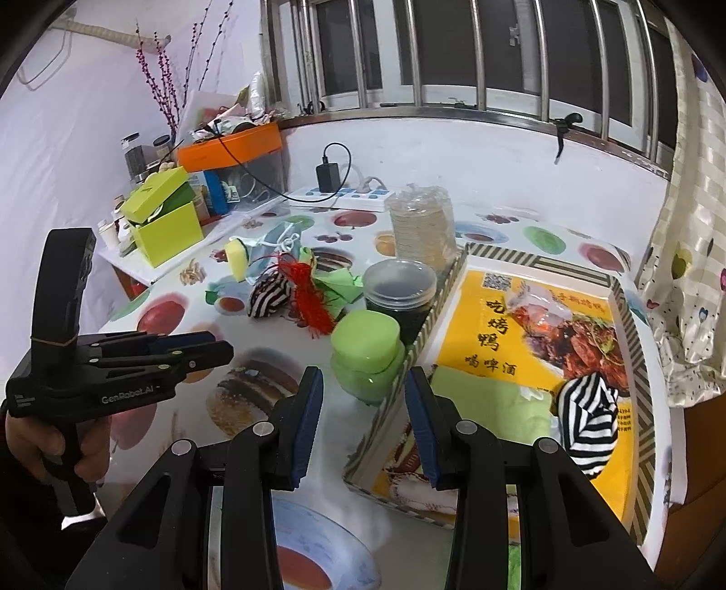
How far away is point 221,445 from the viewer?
0.072m

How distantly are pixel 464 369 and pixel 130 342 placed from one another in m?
0.282

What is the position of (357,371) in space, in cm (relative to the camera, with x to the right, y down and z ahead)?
(-0.3, 4.8, 19.8)

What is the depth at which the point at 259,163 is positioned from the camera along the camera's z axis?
649 mm

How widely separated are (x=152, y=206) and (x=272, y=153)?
368 mm

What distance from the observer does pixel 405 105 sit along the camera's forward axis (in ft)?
1.702

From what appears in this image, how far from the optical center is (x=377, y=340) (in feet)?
0.647

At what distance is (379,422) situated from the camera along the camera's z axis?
179mm

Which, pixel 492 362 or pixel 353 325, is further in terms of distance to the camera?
pixel 492 362

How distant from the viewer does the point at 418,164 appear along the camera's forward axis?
1.878 ft

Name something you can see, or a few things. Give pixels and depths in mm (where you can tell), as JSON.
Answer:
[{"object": "green towel", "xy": [495, 400], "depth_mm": 182}, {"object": "shallow box", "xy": [641, 408]}]

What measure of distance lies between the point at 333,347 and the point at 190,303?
278 mm

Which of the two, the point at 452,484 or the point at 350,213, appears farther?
the point at 350,213

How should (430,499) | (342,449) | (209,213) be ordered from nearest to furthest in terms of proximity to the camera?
(430,499)
(342,449)
(209,213)

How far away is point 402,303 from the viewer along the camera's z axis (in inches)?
9.30

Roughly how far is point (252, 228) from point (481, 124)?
1.746 feet

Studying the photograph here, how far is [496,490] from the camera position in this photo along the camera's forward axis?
5.0 cm

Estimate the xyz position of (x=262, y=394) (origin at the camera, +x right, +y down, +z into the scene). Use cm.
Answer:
(-9.1, 8.2, 23.5)
